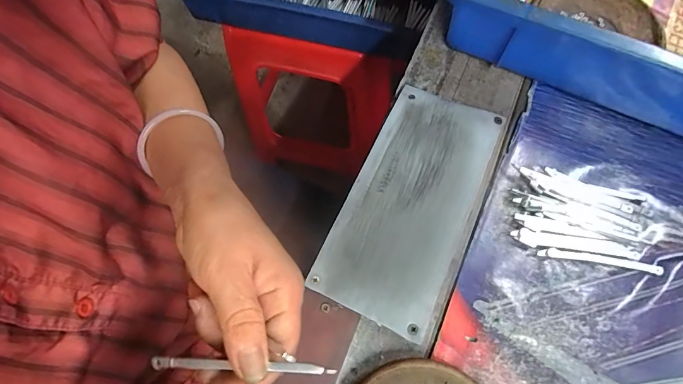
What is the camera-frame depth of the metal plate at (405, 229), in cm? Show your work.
Edges: (445, 99), (362, 316)
Actual size parallel to the image plane: about 18.9 cm
Size in pixels = sqrt((445 - 362)^2 + (316 - 99)^2) = 232 px
Focal length: about 380 px
Depth = focal length * actual size / size in pixels = 380 * 18.9 / 232 = 31.0 cm
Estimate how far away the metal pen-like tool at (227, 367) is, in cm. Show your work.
Edges: (151, 364), (335, 369)
Actual size parallel to the image plane: about 9.9 cm
Size in pixels = sqrt((335 - 151)^2 + (369 - 364)^2) = 184 px
Depth = focal length * actual size / size in pixels = 380 * 9.9 / 184 = 20.4 cm
